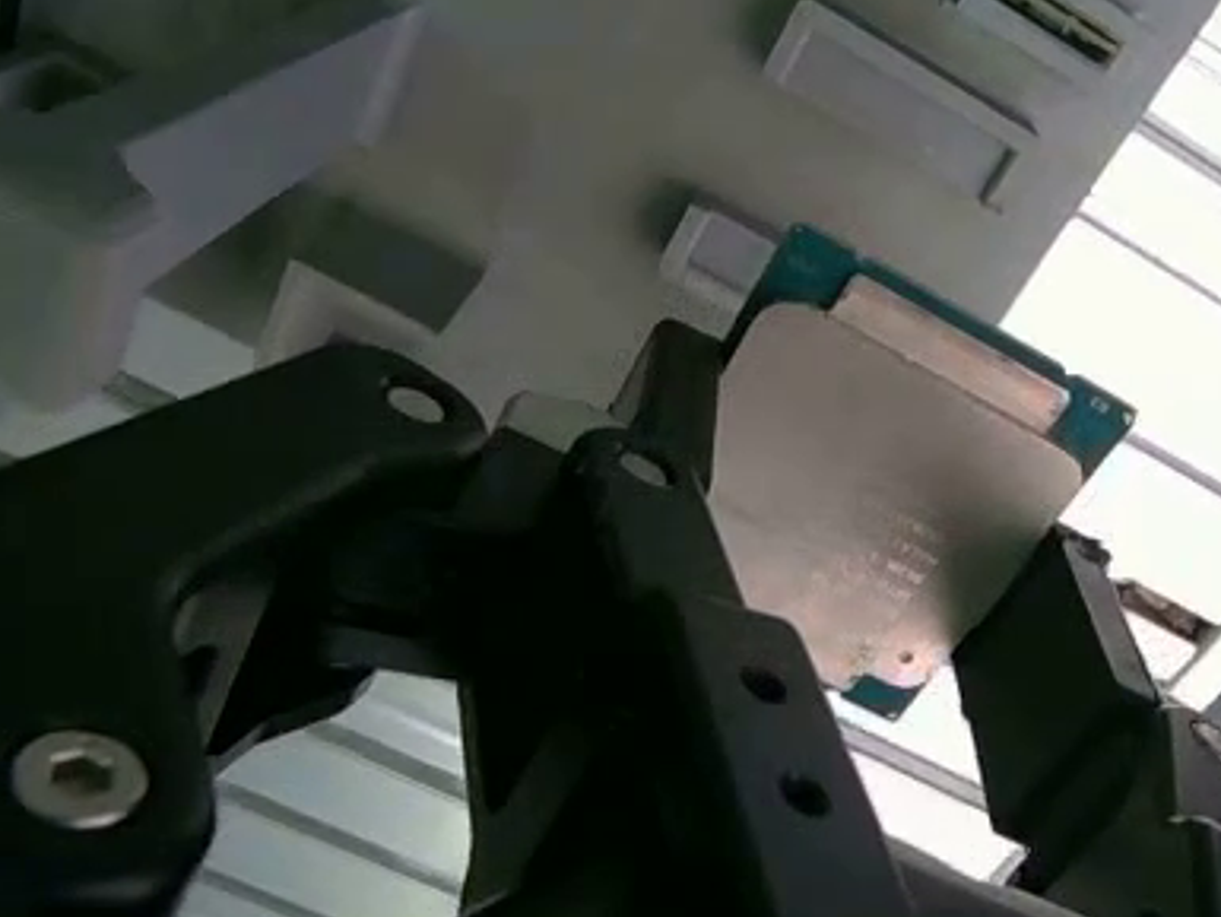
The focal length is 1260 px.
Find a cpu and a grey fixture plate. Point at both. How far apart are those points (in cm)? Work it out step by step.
Cpu: pixel (908, 496), depth ~ 14.3 cm
Grey fixture plate: pixel (569, 11), depth ~ 25.9 cm
Offset across the image ~ 12.0 cm
Depth offset = 25.9 - 14.3 = 11.6 cm
Total distance = sqrt(offset across the image**2 + depth offset**2) = sqrt(12.0**2 + 11.6**2) = 16.7 cm
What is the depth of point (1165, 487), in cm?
31.8
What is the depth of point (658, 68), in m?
0.264
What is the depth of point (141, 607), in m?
0.073
